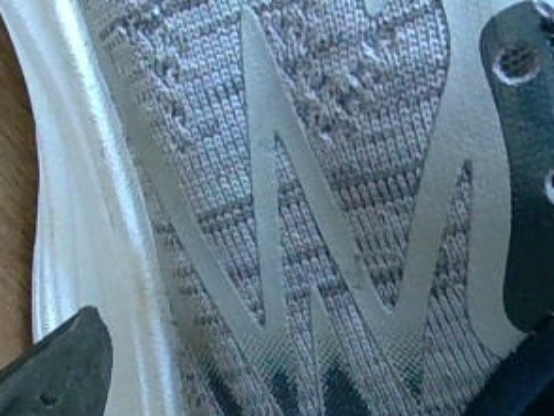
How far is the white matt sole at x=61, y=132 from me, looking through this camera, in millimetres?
Estimated at 135 mm.
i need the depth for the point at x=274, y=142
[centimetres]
I'd estimate 10.2 cm.
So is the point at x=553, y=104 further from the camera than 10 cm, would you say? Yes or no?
no
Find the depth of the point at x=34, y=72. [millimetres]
The camera is 134 mm from the point at x=34, y=72.
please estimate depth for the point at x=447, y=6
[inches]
Somewhere near 3.4 in.
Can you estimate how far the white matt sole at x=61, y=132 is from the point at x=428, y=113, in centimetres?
7.2 cm
